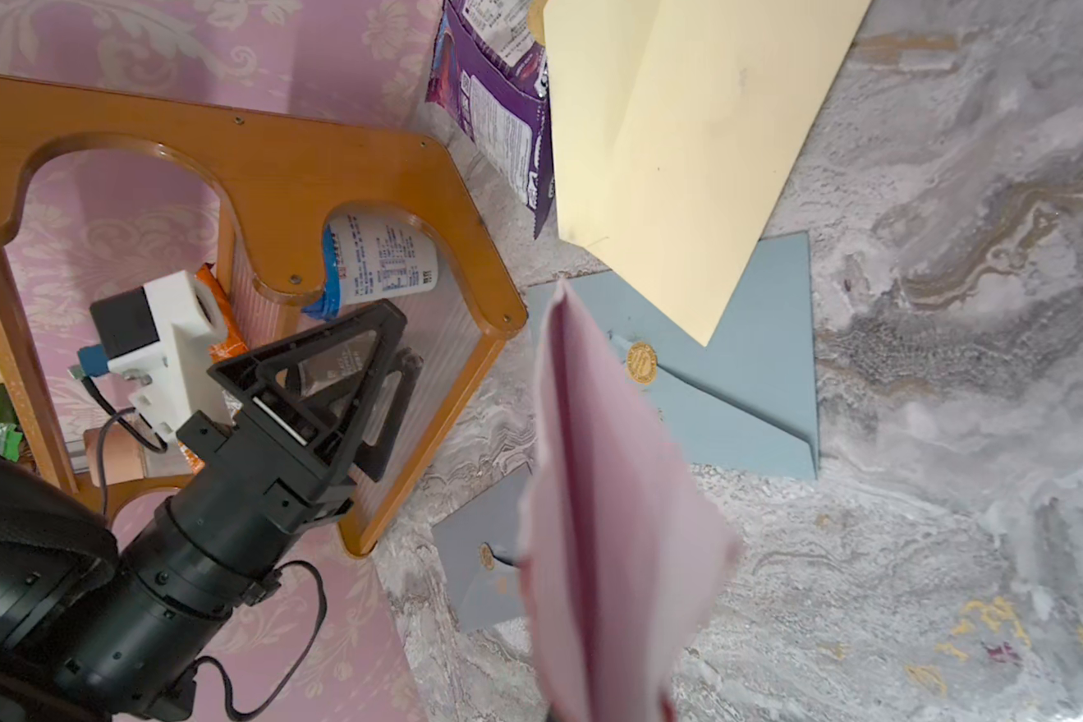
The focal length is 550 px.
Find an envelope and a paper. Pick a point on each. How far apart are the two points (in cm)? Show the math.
Envelope: at (729, 391), depth ≈ 30.1 cm
Paper: at (707, 7), depth ≈ 27.4 cm
Gap across the image ≈ 17.8 cm
Depth gap = 30.1 − 27.4 = 2.7 cm
Distance = √(gap across the image² + depth gap²) = √(17.8² + 2.7²) = 18.0 cm
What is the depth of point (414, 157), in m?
0.444
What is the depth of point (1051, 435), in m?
0.202
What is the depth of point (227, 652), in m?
0.710
